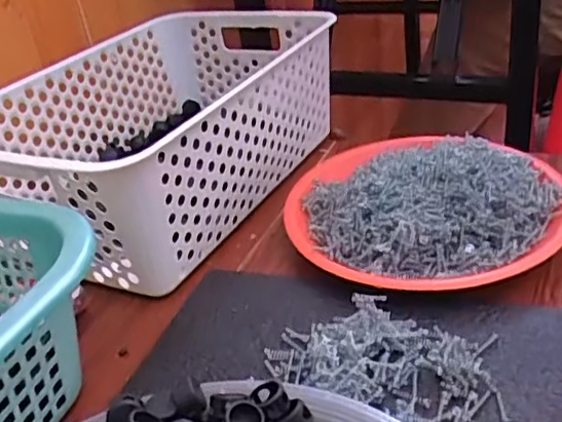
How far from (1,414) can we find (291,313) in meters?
0.166

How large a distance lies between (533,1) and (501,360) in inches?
20.49

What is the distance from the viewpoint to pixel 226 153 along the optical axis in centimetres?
43.5

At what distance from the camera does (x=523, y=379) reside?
12.51 inches

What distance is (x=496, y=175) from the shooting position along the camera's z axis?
40.8cm

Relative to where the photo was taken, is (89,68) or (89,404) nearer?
(89,404)

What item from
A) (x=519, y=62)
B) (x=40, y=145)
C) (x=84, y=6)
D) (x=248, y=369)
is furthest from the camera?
(x=519, y=62)

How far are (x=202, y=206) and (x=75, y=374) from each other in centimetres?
13.6

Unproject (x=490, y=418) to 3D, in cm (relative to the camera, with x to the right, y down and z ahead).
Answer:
(10.1, 10.0, 30.0)

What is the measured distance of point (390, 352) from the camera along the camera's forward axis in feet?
1.108

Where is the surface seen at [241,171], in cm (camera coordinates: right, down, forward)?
(-2.9, -2.9, 46.0)

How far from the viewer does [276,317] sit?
382 mm

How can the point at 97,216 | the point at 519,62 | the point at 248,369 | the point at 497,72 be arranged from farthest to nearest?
1. the point at 497,72
2. the point at 519,62
3. the point at 97,216
4. the point at 248,369

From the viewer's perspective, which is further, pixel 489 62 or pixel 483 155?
pixel 489 62

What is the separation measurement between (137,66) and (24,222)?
11.70 inches

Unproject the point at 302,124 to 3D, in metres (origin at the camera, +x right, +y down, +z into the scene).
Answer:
(0.018, -0.074, 0.531)

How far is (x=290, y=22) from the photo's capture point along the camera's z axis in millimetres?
566

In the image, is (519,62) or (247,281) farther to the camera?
(519,62)

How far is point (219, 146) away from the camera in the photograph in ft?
1.400

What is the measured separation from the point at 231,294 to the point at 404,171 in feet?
0.473

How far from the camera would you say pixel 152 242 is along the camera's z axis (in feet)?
1.332

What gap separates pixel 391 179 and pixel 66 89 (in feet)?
0.985

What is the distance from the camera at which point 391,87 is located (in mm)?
759
